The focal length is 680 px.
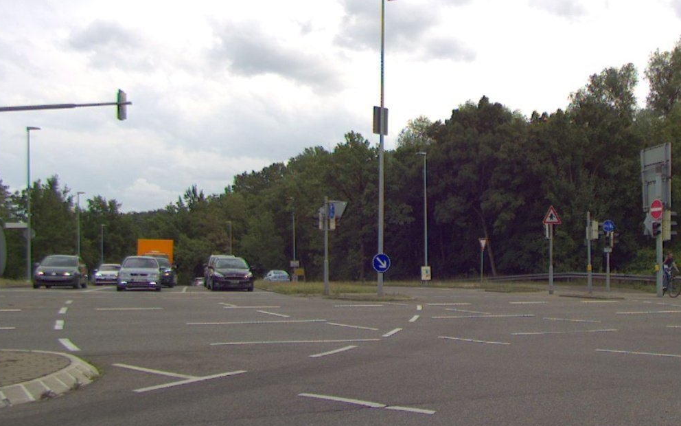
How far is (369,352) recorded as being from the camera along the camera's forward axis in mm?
9515

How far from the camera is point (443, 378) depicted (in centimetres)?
740

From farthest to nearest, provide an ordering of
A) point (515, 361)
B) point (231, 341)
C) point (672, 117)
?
point (672, 117) → point (231, 341) → point (515, 361)

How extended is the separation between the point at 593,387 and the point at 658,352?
352 cm

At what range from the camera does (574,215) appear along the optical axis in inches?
1647

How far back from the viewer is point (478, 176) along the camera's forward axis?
50826mm

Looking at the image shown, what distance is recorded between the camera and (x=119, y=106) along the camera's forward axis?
22765 millimetres

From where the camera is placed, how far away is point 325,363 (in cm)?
856

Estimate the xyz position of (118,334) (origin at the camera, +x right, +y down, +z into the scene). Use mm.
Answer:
(-3502, 1871, 11125)

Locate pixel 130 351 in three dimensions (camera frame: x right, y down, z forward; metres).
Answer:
(-2.79, 1.79, 9.33)

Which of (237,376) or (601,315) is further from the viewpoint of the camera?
(601,315)

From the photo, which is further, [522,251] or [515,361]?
[522,251]

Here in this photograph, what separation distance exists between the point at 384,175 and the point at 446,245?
8.30m

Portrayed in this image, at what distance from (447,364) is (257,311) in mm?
7794

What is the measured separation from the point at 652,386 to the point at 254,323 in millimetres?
8005

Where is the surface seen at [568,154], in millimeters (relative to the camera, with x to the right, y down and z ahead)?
(15043, -3696, 43383)

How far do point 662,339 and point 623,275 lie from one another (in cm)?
2852

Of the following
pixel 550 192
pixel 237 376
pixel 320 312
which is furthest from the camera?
pixel 550 192

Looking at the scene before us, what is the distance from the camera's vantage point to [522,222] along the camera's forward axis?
1814 inches

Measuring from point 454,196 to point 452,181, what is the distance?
314cm

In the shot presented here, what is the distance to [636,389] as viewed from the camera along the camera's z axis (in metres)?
6.99

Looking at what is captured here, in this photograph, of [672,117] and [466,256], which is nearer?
[672,117]

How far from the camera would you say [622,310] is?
17.9 metres
